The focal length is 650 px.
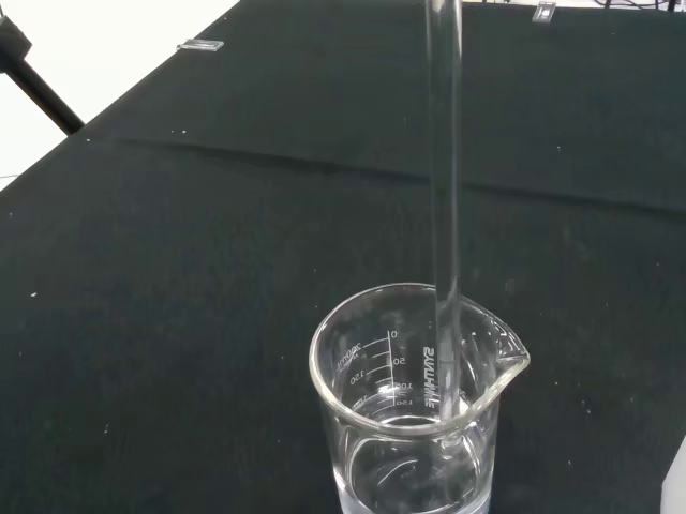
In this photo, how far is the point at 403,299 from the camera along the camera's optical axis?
25.1 centimetres

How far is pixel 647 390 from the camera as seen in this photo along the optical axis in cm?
32.0

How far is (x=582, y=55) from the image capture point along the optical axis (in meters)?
0.590

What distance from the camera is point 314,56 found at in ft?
2.082

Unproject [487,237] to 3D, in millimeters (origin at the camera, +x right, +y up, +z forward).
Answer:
(89, 13, 414)

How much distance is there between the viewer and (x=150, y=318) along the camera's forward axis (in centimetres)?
38.3

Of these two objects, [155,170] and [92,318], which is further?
[155,170]

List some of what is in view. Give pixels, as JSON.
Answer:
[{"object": "clear liquid", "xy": [414, 471]}, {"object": "glass rod", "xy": [443, 213]}]

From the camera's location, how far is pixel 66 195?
0.486 meters

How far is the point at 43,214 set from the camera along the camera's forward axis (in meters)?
0.471

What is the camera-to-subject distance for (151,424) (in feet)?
1.075

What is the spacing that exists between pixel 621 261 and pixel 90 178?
0.379 m

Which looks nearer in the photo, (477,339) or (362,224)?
(477,339)

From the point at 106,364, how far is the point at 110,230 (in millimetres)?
123

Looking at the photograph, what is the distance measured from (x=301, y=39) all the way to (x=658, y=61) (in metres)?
0.332

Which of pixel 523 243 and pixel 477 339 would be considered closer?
pixel 477 339

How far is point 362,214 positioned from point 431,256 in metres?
0.062

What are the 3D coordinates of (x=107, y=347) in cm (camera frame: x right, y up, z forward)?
(-13.3, -5.0, 36.9)
